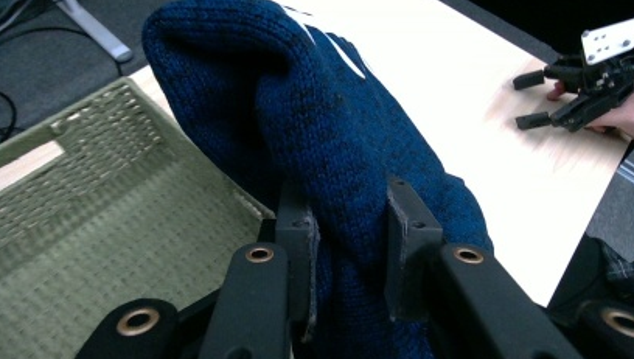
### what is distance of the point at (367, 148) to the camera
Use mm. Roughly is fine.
Roughly 91 millimetres

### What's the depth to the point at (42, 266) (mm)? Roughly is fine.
Roughly 346 millimetres

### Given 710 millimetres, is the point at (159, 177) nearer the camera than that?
Yes

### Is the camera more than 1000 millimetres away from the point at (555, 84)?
No

